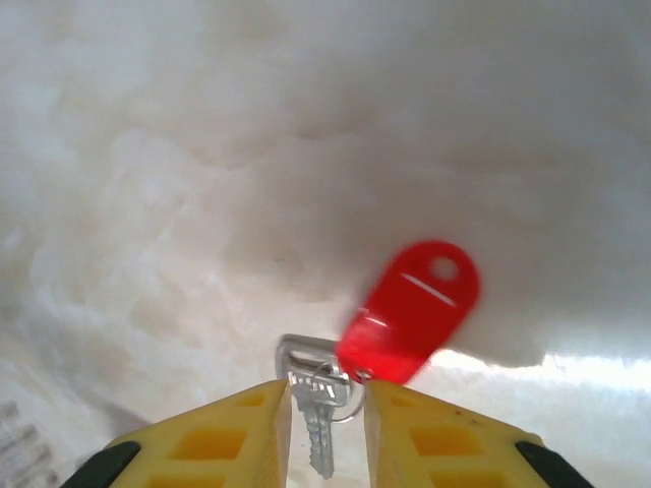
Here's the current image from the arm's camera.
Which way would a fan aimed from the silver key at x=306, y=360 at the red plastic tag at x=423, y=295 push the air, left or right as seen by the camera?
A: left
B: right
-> B
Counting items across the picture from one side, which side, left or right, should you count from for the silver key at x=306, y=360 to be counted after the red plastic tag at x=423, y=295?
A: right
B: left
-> A
